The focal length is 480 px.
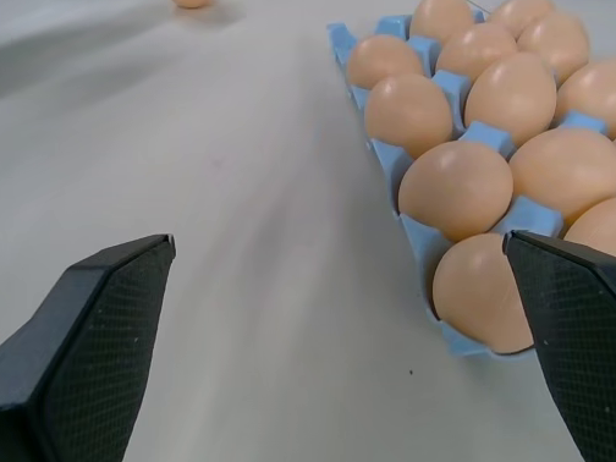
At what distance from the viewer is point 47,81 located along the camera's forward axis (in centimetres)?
33.9

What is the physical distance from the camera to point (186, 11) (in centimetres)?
40.6

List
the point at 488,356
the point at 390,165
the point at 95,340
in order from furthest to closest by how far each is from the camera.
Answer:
the point at 390,165
the point at 488,356
the point at 95,340

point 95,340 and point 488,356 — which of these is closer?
point 95,340

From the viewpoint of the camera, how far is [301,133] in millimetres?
283

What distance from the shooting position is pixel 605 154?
7.85 inches

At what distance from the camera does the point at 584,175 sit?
19.8 cm

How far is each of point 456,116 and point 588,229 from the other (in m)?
0.09

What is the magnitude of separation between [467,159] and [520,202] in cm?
2.9

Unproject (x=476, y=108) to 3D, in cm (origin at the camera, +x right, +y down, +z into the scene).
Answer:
(8.6, -6.3, 24.3)

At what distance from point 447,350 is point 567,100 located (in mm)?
152

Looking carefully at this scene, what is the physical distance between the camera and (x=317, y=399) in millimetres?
173

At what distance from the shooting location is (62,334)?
0.207 ft

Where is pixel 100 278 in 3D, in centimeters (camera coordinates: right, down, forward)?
(-3.1, 0.7, 7.3)

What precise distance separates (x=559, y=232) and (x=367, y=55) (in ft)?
0.46

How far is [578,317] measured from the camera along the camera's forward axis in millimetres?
76

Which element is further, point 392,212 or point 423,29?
point 423,29

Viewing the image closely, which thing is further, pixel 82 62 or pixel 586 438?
pixel 82 62

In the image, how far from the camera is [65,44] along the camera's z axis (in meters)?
0.38

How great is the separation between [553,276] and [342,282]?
127 mm

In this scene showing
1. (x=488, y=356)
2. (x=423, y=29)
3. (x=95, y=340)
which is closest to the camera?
(x=95, y=340)

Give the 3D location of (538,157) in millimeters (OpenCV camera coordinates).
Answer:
(101, -32, 208)

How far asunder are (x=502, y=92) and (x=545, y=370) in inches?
7.27
